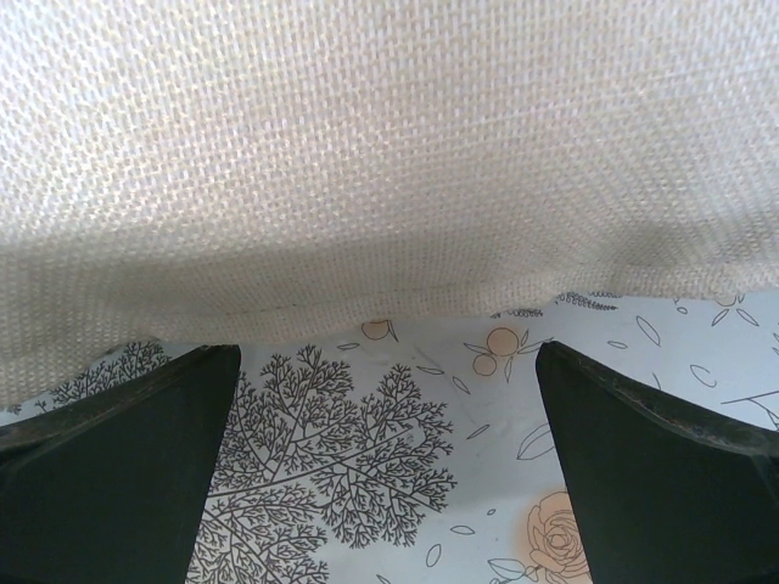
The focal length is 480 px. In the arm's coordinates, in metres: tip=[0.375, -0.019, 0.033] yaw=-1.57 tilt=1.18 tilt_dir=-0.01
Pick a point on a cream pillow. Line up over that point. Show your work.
Cream pillow: at (390, 146)
Where the gripper would land: (386, 351)
Error right in the image ≈ 0.001 m
Error up in the image ≈ 0.018 m
Image right, in the arm's axes = (cos(yaw), sin(yaw)) = (cos(-1.57), sin(-1.57)) = (0.001, -1.000)
Image up, in the arm's axes = (-sin(yaw), cos(yaw)) = (1.000, 0.001)
Move = error right × image right + error up × image up = 0.001 × (0.001, -1.000) + 0.018 × (1.000, 0.001) = (0.018, -0.001) m
Target = tip + move = (0.375, -0.019) + (0.018, -0.001) = (0.393, -0.020) m
Length of the move = √(0.018² + (-0.001)²) = 0.018 m
Lined up already (within 0.02 m)? 0.018 < 0.02, so yes
